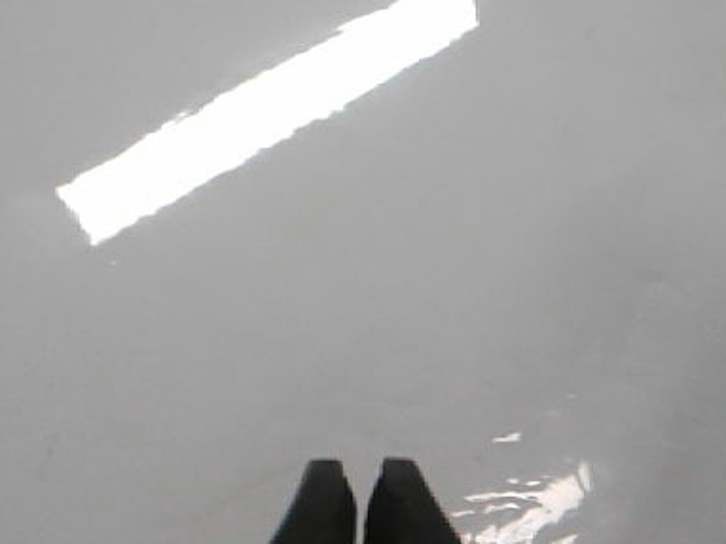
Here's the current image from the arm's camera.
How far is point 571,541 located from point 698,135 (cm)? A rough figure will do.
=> 18 cm
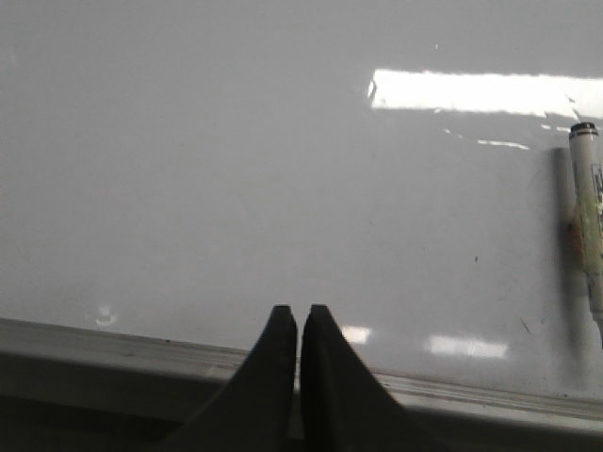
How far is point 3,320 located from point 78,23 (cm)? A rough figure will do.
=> 20 cm
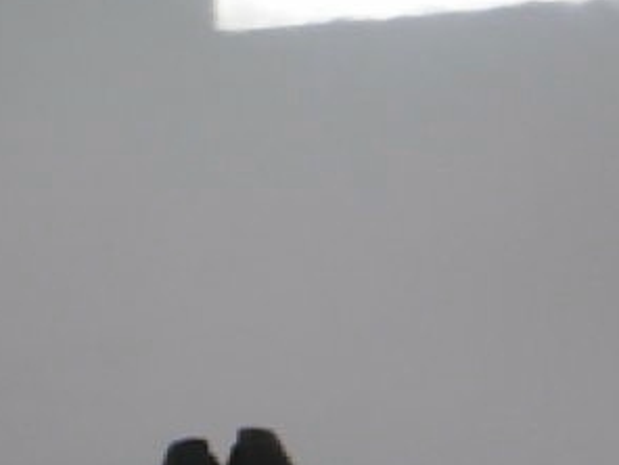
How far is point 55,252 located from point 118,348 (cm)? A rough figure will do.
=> 3 cm
